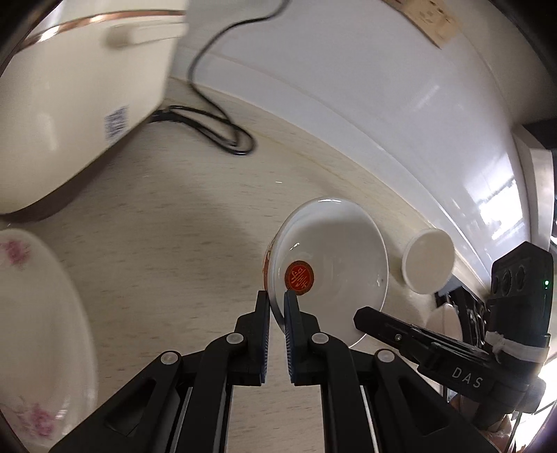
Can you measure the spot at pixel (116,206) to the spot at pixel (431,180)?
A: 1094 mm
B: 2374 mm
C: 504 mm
C
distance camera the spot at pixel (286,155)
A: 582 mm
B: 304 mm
B
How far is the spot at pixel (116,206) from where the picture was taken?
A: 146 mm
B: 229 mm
A
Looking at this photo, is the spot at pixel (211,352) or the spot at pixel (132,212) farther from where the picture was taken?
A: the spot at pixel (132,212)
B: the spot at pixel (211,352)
A
